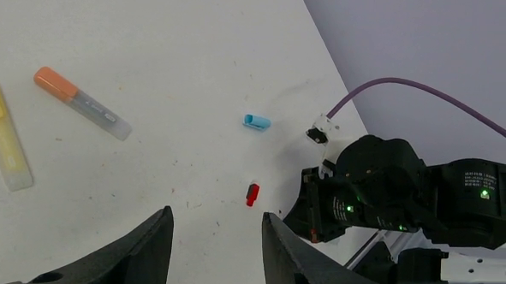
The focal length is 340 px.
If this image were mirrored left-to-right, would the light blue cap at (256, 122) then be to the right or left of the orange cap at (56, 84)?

left

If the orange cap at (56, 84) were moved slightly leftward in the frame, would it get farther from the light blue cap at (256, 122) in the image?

yes

